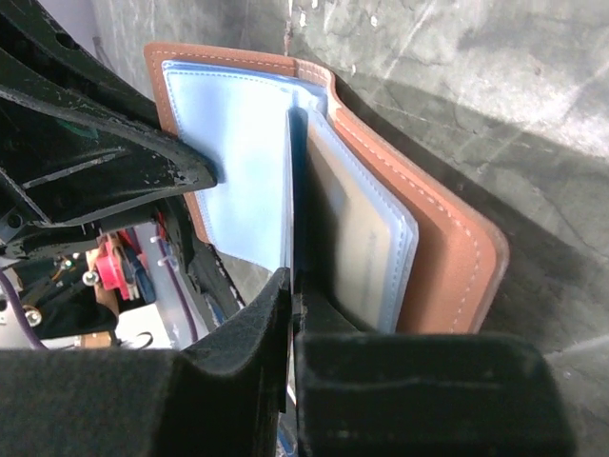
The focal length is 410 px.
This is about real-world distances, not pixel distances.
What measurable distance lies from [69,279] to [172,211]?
1.313 m

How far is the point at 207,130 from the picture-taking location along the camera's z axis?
0.164 meters

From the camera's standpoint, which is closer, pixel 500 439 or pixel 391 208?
pixel 500 439

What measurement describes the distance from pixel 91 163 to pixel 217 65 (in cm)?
7.0

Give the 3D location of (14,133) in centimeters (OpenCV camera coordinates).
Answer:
(-11.8, -3.9, 16.9)

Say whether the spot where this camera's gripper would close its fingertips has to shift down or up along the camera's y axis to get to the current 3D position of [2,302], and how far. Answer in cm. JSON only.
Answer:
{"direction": "down", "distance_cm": 14.4}

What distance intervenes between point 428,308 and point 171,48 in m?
0.123

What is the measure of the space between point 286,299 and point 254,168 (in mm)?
71

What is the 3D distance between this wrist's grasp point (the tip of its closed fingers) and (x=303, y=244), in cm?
1.3

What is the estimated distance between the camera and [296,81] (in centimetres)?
13.4

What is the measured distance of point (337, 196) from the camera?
0.395ft

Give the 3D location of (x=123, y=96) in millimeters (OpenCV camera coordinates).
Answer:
(-74, -54, 170)

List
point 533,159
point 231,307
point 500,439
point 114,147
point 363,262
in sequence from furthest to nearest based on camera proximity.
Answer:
point 231,307 > point 114,147 > point 363,262 > point 533,159 > point 500,439

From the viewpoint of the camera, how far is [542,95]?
0.074 m

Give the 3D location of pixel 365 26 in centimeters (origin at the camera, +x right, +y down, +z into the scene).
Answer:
(1.6, -5.4, 10.9)

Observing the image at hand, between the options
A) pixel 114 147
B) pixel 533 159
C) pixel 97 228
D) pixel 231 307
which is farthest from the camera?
pixel 97 228

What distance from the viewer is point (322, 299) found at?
0.109 m

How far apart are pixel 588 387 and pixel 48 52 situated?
0.673 feet

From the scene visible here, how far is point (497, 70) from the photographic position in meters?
0.080

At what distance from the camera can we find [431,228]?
3.58 inches

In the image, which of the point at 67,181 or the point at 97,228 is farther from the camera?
the point at 97,228

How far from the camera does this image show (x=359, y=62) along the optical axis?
0.115m

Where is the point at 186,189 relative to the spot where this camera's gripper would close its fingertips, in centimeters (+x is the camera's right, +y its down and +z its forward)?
(-4.8, -3.4, 2.7)

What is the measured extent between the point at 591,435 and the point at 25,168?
208mm

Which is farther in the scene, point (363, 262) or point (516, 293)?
point (363, 262)

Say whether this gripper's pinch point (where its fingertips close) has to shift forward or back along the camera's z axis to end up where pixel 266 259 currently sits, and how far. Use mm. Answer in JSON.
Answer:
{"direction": "forward", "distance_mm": 51}

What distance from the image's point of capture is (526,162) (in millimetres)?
80
